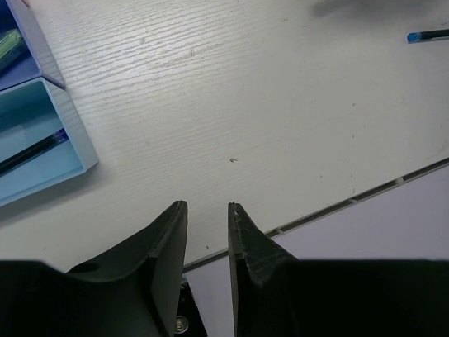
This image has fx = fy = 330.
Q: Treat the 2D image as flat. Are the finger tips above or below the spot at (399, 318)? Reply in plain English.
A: The finger tips appear above the spot at (399, 318) in the 2D image.
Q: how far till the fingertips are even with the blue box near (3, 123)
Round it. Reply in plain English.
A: 5 inches in the pointing direction.
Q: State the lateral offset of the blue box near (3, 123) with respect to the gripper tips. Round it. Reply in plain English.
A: Around 7 inches to the left.
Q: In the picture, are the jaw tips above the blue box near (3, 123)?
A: No.
